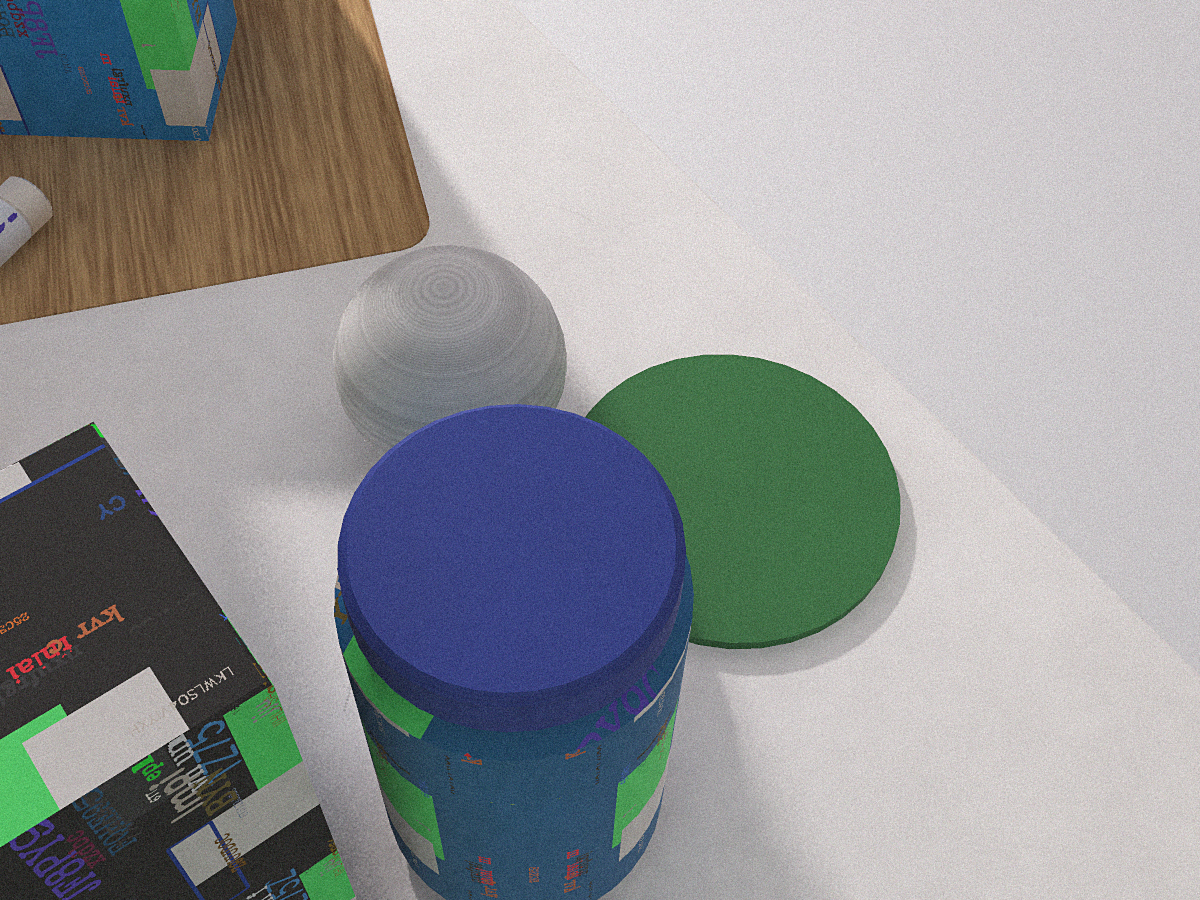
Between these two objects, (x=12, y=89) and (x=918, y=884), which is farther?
(x=12, y=89)

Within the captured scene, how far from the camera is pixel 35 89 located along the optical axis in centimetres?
49.2

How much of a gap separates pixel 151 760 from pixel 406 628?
62mm

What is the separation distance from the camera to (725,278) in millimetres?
484

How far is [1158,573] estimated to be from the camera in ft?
4.54

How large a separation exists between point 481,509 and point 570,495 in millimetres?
17

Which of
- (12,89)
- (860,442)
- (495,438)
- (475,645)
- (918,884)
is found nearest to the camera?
(475,645)

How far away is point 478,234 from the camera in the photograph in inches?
19.38

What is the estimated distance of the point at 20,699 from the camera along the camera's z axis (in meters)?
0.22

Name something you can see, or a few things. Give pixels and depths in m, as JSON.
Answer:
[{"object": "jar", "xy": [516, 648], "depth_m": 0.263}]

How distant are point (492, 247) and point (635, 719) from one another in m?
0.24

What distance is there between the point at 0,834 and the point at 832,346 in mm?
320

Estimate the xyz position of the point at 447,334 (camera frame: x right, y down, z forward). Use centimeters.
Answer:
(-4.0, -3.1, 38.8)

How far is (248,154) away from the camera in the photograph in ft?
1.67

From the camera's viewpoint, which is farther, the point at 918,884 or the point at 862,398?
the point at 862,398

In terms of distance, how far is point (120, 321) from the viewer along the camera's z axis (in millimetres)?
468

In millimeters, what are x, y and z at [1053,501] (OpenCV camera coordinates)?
(442, 50, 1425)

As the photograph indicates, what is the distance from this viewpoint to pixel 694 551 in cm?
42.2
